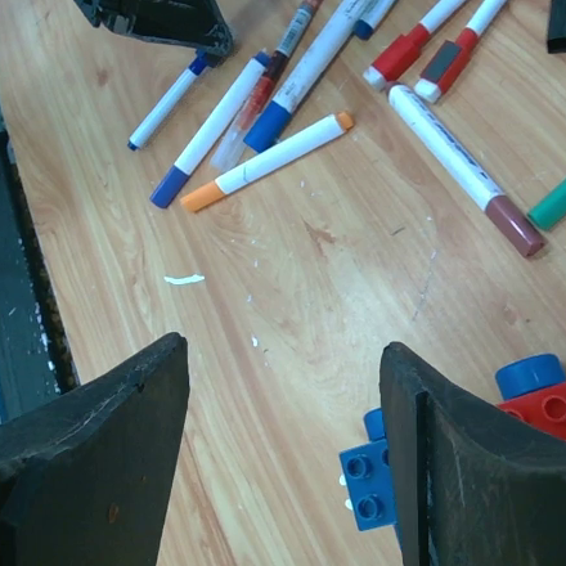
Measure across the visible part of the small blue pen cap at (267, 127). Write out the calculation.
Physical size ≈ 3.0 cm
Endpoints: (253, 148), (282, 107)
Size in the image = sqrt((282 - 253)^2 + (148 - 107)^2) = 50 px
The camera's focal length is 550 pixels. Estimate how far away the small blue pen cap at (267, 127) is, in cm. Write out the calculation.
Depth = focal length * physical size / size in the image = 550 * 3.0 / 50 = 33.0 cm
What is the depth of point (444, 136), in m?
0.28
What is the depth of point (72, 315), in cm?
40.5
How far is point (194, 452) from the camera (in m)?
0.33
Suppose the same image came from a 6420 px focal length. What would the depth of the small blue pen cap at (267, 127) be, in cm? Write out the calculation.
Depth = focal length * physical size / size in the image = 6420 * 3.0 / 50 = 385.2 cm
